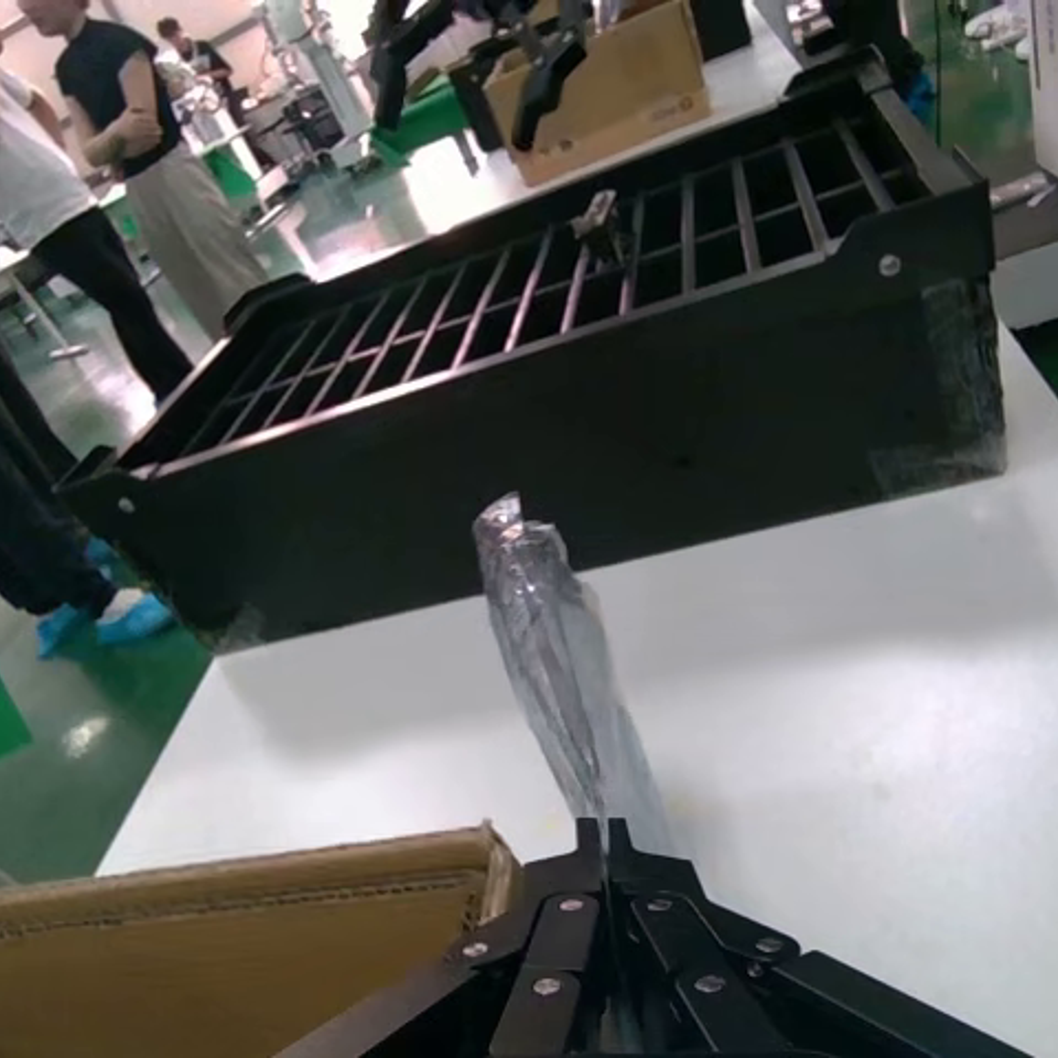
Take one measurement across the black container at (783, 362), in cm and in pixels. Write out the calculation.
Real size: about 56.4 cm
Opposite edges: (81, 465), (993, 251)
Size in the image = sqrt((993 - 81)^2 + (465 - 251)^2) = 937 px
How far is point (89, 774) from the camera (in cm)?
189.9
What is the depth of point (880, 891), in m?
0.331
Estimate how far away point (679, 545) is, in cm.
54.7
